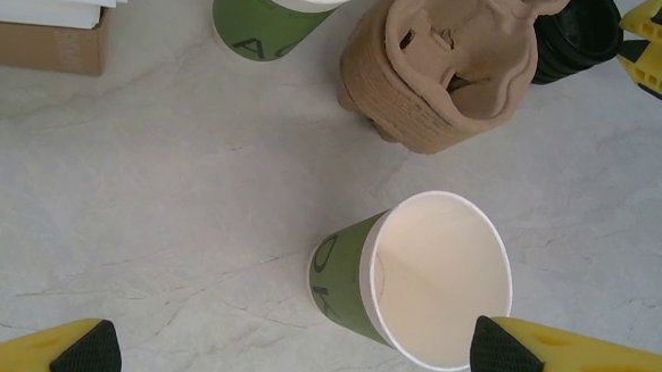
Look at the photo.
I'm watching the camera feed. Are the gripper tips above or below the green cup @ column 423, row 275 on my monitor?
Below.
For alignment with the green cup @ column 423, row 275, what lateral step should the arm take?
8.5 cm to the right.
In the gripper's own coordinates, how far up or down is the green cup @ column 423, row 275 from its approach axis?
11.3 cm down.
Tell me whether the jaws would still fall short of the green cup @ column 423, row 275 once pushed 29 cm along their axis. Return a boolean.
False
